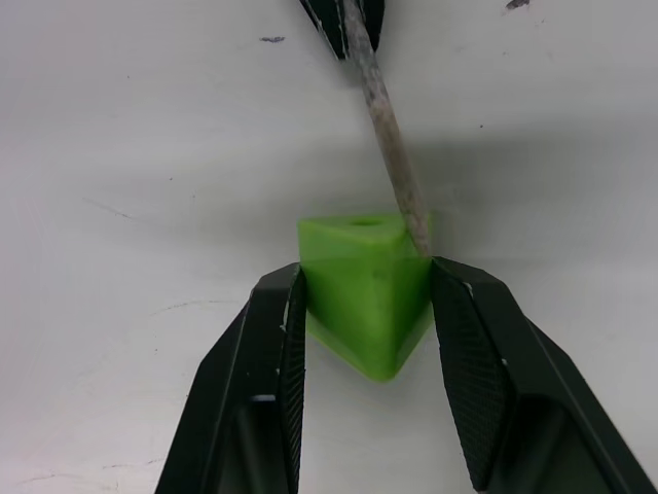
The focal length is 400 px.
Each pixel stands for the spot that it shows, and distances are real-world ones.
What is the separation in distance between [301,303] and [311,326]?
0.014m

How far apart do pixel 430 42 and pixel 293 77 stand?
32 mm

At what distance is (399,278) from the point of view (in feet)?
0.264

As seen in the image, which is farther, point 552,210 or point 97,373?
point 97,373

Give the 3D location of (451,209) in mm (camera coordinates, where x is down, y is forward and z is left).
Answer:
(-8, 92, -28)

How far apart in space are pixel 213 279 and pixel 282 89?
51mm

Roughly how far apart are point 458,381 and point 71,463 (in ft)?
0.412

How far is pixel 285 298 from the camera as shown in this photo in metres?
0.073

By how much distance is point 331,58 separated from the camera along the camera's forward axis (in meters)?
0.093

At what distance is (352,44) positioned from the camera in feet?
0.284

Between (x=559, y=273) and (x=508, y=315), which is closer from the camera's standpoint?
(x=508, y=315)

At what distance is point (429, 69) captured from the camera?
0.295 feet

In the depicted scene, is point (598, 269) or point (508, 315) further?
point (598, 269)

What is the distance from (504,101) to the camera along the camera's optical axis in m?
0.090

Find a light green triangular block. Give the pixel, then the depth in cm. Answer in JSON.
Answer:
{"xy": [365, 298], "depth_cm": 8.0}

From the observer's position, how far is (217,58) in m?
0.095

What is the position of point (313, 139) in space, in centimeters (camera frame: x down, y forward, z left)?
(-2.5, 9.6, 0.4)

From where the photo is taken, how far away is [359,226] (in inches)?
3.37
